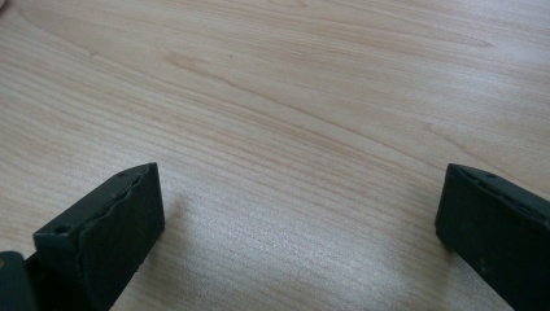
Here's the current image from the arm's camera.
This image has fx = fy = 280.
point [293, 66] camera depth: 0.127 m
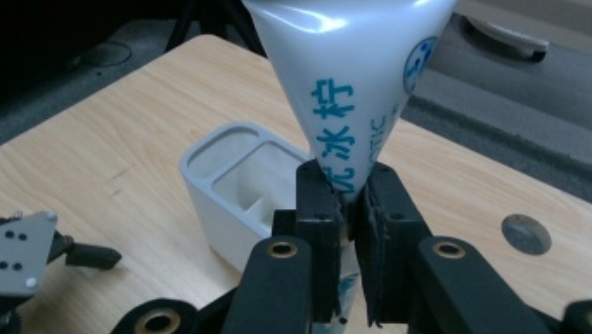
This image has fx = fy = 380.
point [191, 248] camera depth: 0.369 m
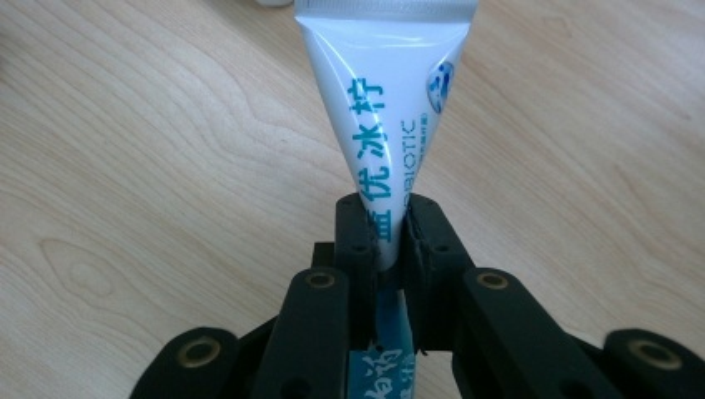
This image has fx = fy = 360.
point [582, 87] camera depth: 0.223 m
